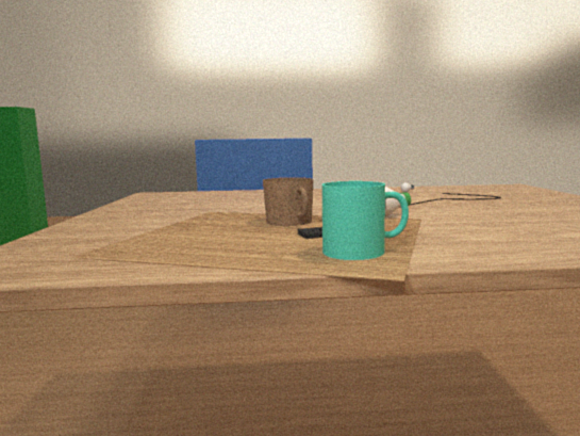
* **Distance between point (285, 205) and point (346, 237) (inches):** 10.0 inches
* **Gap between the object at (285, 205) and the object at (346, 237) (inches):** 5.5 inches
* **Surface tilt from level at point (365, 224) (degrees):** 90 deg
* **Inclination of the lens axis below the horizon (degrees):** 10 deg
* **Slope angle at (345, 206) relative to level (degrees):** 90 deg
